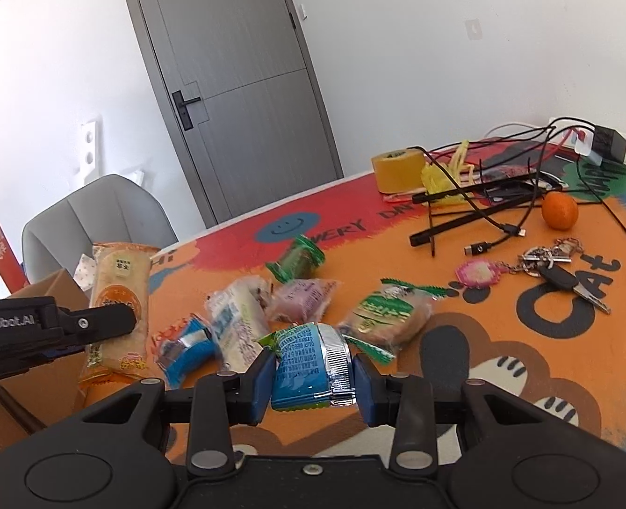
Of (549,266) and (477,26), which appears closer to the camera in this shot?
(549,266)

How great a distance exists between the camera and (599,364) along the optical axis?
0.161 meters

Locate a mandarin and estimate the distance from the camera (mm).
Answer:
(560,209), 288 mm

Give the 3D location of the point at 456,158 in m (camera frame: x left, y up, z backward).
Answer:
(-0.183, 0.124, -0.409)

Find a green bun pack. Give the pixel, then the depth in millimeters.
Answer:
[390,317], 237 millimeters

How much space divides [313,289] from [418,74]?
943 mm

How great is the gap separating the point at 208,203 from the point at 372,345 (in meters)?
1.873

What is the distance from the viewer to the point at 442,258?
32.0 centimetres

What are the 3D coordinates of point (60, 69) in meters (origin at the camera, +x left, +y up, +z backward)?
(1.414, 1.068, -1.371)

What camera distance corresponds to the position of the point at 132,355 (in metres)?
0.181

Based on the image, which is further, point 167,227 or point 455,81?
point 167,227

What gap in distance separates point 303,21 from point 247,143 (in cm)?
78.0

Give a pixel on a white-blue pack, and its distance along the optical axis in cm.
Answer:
(240, 322), 25.5 cm

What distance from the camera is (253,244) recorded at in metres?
0.476

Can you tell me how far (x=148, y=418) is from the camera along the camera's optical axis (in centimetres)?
6.8

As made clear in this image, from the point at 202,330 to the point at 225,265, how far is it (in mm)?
167

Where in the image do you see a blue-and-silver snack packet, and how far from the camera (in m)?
(310, 368), 0.123 m

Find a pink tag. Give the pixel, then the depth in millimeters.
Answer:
[479, 274], 278 millimeters

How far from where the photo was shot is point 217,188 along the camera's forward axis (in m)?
1.935

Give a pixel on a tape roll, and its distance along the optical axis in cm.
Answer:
[399, 170], 47.6 cm

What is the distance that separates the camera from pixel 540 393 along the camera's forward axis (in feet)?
0.542

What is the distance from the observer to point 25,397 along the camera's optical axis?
18.0 centimetres
